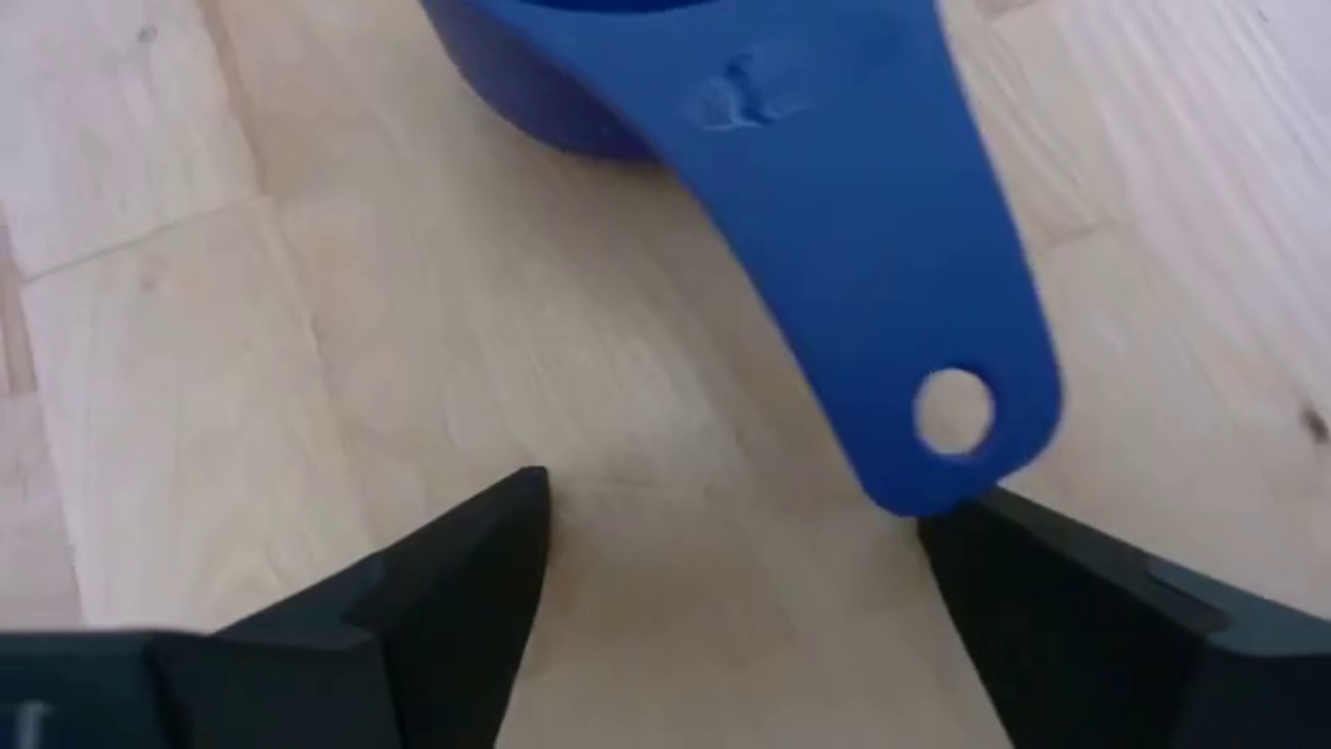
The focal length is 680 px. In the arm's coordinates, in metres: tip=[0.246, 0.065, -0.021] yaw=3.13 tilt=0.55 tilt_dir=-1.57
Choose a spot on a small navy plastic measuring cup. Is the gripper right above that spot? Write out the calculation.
Small navy plastic measuring cup: at (793, 96)
Going straight down, the gripper lands at: (732, 493)
Error right in the picture ≈ 0.003 m
Error up in the picture ≈ 0.037 m
Picture right, in the arm's axes = (cos(yaw), sin(yaw)) = (cos(3.13), sin(3.13)) = (-1.000, 0.012)
Picture up, in the arm's axes = (-sin(yaw), cos(yaw)) = (-0.012, -1.000)
Move = error right × picture right + error up × picture up = 0.003 × (-1.000, 0.012) + 0.037 × (-0.012, -1.000) = (-0.003, -0.037) m
New position = tip + move = (0.246, 0.065) + (-0.003, -0.037) = (0.243, 0.028) m
Distance to move = √((-0.003)² + (-0.037)²) = 0.037 m
Lined up (within 0.02 m)? 0.037 ≥ 0.02, so no
